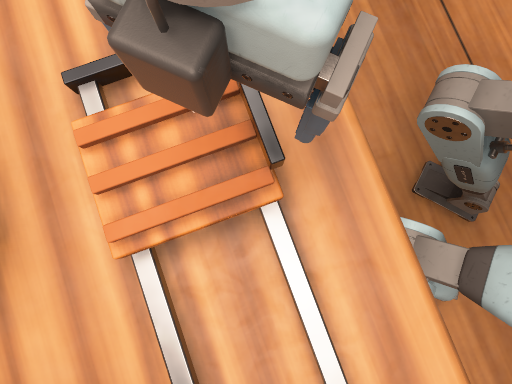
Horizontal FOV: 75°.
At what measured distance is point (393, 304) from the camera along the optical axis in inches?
14.66

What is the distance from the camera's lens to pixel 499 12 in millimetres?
1238

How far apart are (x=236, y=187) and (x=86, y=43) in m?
0.278

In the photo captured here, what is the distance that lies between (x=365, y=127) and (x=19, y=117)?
1.043 m

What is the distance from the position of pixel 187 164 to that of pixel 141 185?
0.050 metres

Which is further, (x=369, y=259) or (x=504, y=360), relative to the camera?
(x=504, y=360)

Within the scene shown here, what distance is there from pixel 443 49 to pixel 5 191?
4.553 ft

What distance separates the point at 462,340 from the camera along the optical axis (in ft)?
3.582

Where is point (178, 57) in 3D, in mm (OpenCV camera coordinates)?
(-23, -40, 99)

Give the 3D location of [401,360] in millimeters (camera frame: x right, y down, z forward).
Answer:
(160, 185, 365)

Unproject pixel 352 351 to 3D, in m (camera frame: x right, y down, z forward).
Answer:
(0.106, 0.176, 0.366)

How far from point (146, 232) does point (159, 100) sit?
0.132 meters

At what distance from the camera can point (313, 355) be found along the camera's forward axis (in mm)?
353

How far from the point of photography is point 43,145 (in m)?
0.396

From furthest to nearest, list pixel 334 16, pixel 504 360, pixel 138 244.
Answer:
pixel 504 360
pixel 138 244
pixel 334 16

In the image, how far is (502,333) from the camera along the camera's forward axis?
1094mm

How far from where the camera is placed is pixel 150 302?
0.355 metres

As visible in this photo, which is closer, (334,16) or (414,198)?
(334,16)

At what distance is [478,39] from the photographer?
1.225 metres

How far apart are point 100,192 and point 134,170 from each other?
1.58 inches

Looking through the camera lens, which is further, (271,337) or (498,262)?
(498,262)

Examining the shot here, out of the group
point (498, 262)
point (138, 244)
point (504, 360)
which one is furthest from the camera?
point (504, 360)

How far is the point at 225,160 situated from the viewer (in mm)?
336
